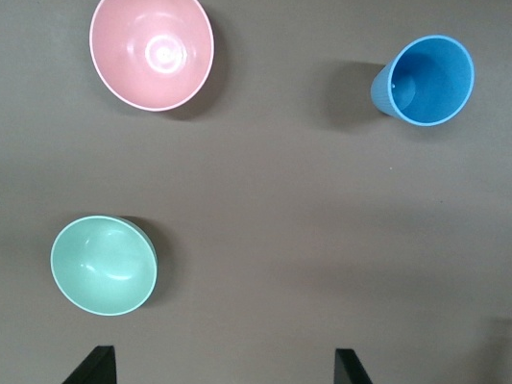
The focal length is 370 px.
Input: quick one: does the blue cup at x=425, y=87 move right or left to get to the pink bowl at x=151, y=34?
[A] right [B] left
Output: B
Input: Is the green bowl at x=102, y=257 narrower than 7 cm or not?
[A] Yes [B] No
Output: B
Input: What vertical direction in the picture is the green bowl at x=102, y=257 from the pink bowl at x=151, y=34, up or down?
[A] down [B] up
Output: A
Input: Compared to the blue cup, is the green bowl at x=102, y=257 more to the left or to the right in this photo?
[A] left [B] right
Output: A
Input: Which way, up or down in the image, would the blue cup have to slide to end up at the green bowl at x=102, y=257?
[A] down [B] up
Output: A
